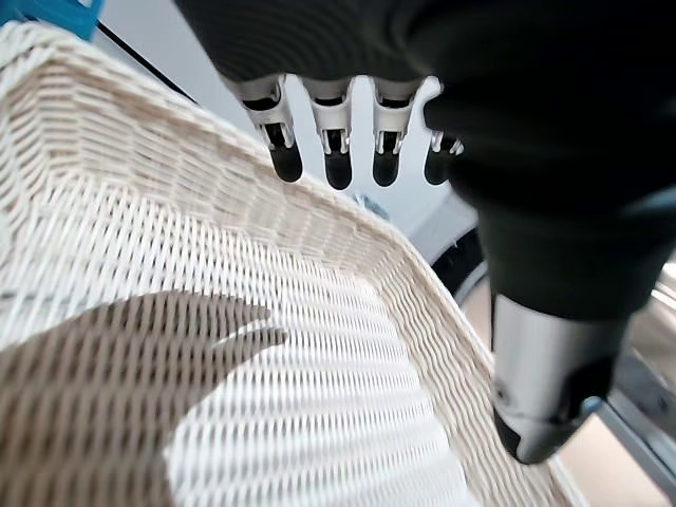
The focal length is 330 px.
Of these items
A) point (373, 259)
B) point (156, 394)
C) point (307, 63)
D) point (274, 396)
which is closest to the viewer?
point (307, 63)

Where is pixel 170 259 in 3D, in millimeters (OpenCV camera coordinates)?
(-103, -8, 195)

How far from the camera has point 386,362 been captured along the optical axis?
0.287 metres

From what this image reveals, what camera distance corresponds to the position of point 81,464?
11.4 centimetres

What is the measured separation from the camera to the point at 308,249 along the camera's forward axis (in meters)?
0.311

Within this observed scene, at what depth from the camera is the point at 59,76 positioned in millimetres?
165

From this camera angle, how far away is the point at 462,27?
0.151 feet

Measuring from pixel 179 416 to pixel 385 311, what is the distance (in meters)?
0.235

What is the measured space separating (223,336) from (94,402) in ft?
0.221

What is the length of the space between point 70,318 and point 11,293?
0.022 m

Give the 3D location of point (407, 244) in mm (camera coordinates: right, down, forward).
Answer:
(69, -32, 369)

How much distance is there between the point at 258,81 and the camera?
3.50 inches

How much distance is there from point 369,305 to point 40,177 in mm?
258

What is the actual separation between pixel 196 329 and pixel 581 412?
169 millimetres

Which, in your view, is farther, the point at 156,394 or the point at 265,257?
the point at 265,257

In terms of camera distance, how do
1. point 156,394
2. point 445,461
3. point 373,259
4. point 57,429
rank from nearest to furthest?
point 57,429
point 156,394
point 445,461
point 373,259

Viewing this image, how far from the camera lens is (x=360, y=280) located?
358 millimetres

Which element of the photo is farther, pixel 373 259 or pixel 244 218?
pixel 373 259

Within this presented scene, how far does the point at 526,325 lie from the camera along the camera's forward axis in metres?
0.063

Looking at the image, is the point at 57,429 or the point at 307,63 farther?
the point at 57,429

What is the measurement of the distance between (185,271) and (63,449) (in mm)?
104

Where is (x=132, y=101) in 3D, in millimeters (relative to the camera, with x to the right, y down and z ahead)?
(-122, -98, 190)

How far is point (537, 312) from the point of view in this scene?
6.0 cm
